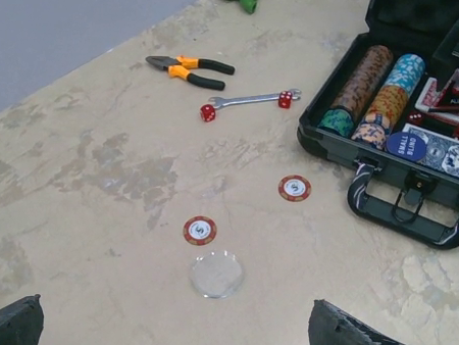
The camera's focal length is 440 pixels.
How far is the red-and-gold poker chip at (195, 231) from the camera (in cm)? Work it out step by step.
Real size ≈ 3.9 cm
Edges: (184, 231), (216, 231)
Size in the image = 216 − 184 = 32 px
Depth = focal length × real size ÷ size in the image = 440 × 3.9 ÷ 32 = 53.6 cm
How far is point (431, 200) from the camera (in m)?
0.515
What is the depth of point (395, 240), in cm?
50.1
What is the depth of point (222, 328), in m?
0.464
